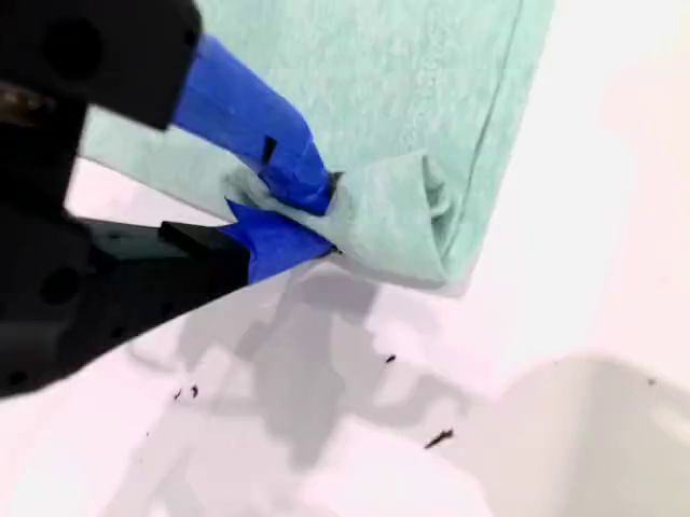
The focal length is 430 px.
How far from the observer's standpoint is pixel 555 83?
0.071m

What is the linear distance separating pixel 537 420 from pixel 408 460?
0.085ft

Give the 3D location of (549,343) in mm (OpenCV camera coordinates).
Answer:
(32, 13, 68)

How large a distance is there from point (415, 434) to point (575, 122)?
62mm

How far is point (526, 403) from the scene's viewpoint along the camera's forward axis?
0.069 m

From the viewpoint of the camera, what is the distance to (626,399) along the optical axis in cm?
6.2

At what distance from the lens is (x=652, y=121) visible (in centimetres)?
6.3

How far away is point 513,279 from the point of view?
72mm

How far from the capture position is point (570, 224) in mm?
68

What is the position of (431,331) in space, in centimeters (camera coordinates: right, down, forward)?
(1.6, 1.3, 8.0)

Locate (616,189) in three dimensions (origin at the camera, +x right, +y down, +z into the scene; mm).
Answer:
(41, -12, 65)

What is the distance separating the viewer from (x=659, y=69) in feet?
0.208

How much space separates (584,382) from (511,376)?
11 millimetres

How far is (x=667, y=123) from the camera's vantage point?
0.205 ft

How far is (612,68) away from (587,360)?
0.046 metres

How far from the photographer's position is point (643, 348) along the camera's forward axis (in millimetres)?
61

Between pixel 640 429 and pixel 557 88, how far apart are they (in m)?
0.055
